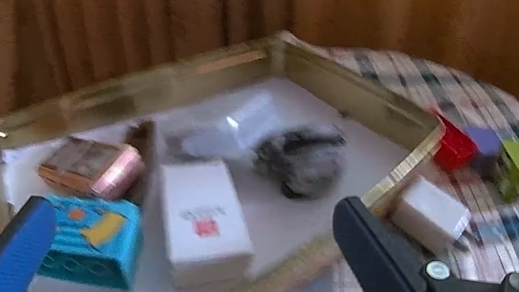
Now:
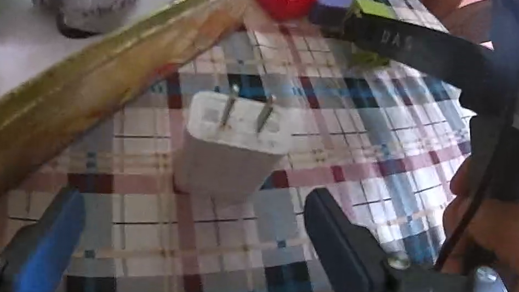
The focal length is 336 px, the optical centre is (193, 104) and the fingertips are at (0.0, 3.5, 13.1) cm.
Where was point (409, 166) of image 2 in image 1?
out of view
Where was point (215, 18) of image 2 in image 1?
[410, 182]
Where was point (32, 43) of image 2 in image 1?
[259, 202]
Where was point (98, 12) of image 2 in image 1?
[322, 181]
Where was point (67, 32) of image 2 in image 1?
[289, 194]
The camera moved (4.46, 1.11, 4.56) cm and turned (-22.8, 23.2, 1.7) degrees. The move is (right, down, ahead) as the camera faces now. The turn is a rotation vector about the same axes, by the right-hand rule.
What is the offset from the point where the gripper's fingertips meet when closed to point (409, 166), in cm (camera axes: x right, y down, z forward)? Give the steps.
In image 1: out of view, so can't triangulate
Depth ≈ 16.8 cm
Right of the camera ≈ 12.9 cm
Down from the camera ≈ 3.7 cm
Offset = (right, down, depth) - fingertips = (12.9, 3.7, 16.8) - (0.0, 3.5, 13.1) = (12.9, 0.2, 3.7) cm
Is that point where the fingertips would close? no
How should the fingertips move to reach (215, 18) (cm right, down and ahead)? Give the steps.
In image 1: (410, 182)
Lens distortion: too large to triangulate
Depth ≈ 17.8 cm
Right of the camera = (x - centre x) × depth / focal length = (215 - 193) × 17.8 / 336 = 1.2 cm
Down from the camera = (y - centre y) × depth / focal length = (18 - 104) × 17.8 / 336 = -4.6 cm
Offset = (right, down, depth) - fingertips = (1.2, -4.6, 17.8) - (0.0, 3.5, 13.1) = (1.2, -8.1, 4.7) cm
Is that point where the fingertips would close? no
